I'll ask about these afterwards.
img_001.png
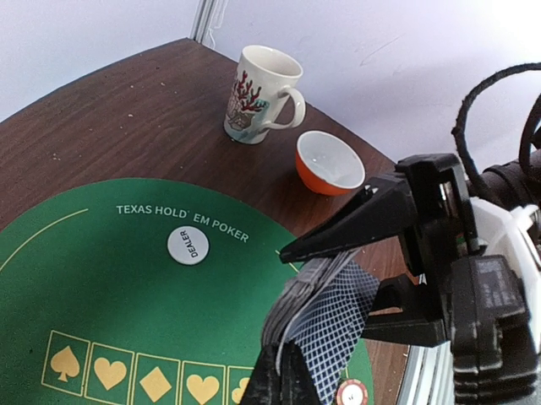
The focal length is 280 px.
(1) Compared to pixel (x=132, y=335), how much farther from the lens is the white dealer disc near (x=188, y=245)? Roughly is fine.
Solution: about 3 inches
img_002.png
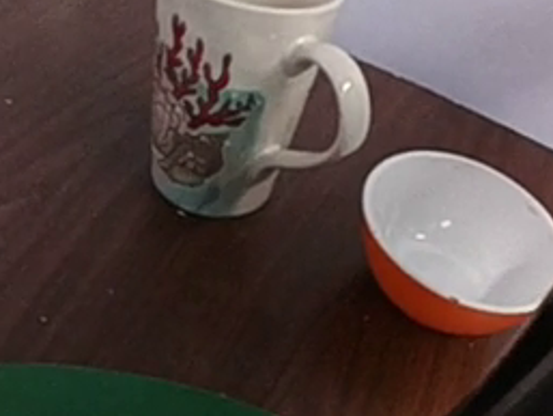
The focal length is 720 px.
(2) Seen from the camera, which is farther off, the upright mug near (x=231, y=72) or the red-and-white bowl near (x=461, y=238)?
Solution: the red-and-white bowl
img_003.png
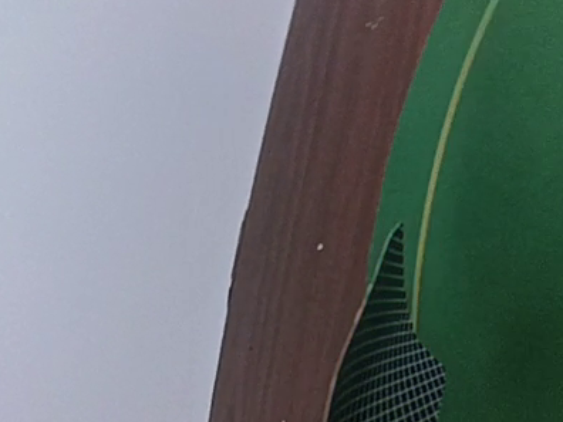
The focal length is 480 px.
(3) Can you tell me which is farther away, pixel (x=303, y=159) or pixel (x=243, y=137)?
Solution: pixel (x=243, y=137)
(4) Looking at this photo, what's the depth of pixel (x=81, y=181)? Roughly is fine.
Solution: about 14 inches
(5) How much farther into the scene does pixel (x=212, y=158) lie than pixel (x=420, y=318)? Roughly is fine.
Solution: about 8 inches
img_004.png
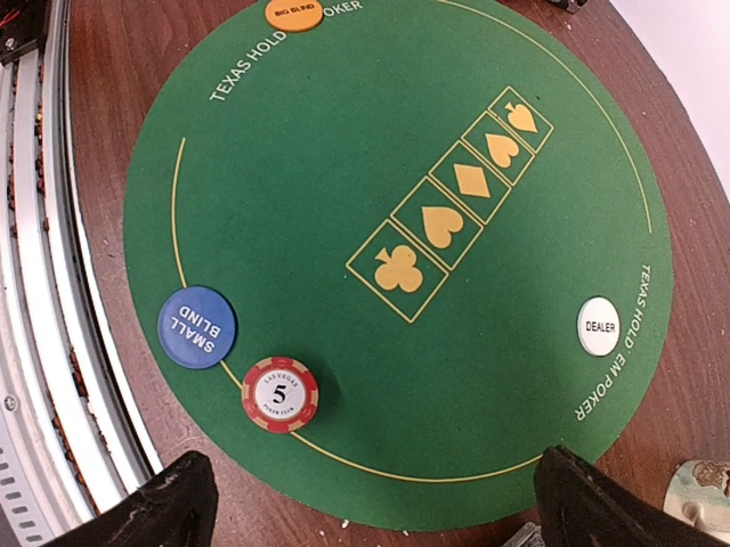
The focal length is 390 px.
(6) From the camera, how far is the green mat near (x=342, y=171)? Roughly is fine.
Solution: about 10 inches
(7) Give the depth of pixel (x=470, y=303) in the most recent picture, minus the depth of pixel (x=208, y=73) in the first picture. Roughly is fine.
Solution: -11 inches
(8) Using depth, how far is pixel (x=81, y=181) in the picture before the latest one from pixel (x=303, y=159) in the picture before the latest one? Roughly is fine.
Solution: about 7 inches
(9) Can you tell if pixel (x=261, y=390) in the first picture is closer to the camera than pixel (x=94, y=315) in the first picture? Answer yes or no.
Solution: yes
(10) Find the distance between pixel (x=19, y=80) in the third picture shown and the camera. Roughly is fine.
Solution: about 13 inches
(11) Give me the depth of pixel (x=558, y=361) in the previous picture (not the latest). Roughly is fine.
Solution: about 5 inches
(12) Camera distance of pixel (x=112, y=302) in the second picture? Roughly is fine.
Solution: about 14 inches
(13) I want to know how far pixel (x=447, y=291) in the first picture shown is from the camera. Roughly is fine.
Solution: about 5 inches
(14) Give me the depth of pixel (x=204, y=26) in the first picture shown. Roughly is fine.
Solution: about 24 inches
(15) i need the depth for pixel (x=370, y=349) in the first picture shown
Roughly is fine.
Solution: about 13 inches
